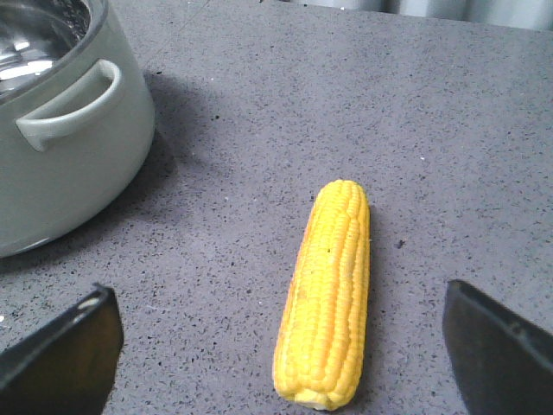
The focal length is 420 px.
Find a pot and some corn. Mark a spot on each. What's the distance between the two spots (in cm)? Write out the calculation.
Pot: at (60, 163), depth ≈ 28.4 cm
Corn: at (333, 286), depth ≈ 25.1 cm
Gap in the image plane ≈ 19.3 cm
Depth gap = 28.4 - 25.1 = 3.3 cm
Distance = √(gap in the image plane² + depth gap²) = √(19.3² + 3.3²) = 19.6 cm
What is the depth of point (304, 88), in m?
0.46
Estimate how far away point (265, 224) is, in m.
0.34
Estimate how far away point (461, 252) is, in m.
0.32
